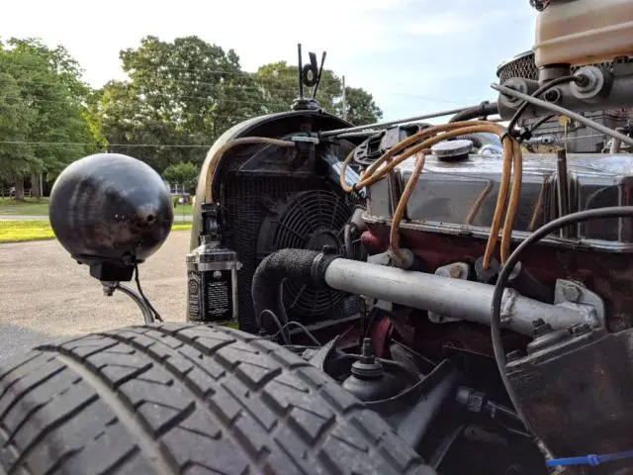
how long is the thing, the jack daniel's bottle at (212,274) around 0.22 m
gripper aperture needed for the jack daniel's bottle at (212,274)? Just about 0.09 m.
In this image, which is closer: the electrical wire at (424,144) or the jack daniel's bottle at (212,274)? That's the electrical wire.
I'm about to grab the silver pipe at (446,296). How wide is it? About 0.05 m, judging by the image.
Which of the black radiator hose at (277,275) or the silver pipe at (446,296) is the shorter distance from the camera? The silver pipe.
